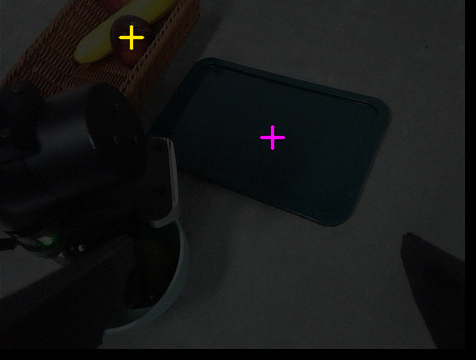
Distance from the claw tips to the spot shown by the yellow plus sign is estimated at 424 millimetres.
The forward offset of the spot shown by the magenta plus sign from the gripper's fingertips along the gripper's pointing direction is 304 millimetres.
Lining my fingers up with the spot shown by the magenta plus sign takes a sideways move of 7 millimetres to the right.
